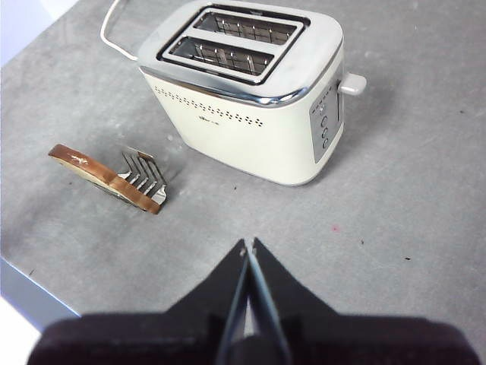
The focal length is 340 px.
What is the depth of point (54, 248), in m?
0.524
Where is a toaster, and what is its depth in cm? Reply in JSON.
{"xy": [250, 99], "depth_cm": 35.3}
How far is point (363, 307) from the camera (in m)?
0.386
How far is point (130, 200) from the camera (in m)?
0.464
